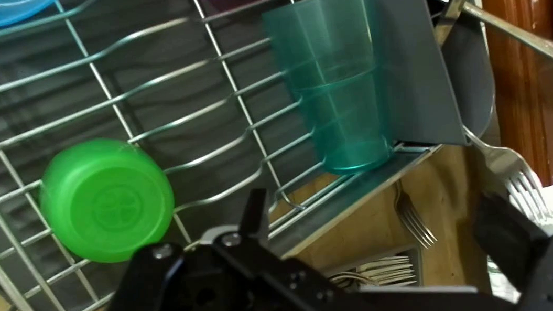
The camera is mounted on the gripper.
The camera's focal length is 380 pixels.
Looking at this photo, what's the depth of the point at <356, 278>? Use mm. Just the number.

423

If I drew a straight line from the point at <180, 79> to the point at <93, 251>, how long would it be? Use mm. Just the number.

165

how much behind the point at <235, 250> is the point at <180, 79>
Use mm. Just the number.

208

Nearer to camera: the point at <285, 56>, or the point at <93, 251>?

point at <93, 251>

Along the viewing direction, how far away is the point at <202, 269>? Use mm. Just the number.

112

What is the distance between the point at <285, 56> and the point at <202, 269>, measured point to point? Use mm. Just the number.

213

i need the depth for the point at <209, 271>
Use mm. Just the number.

112

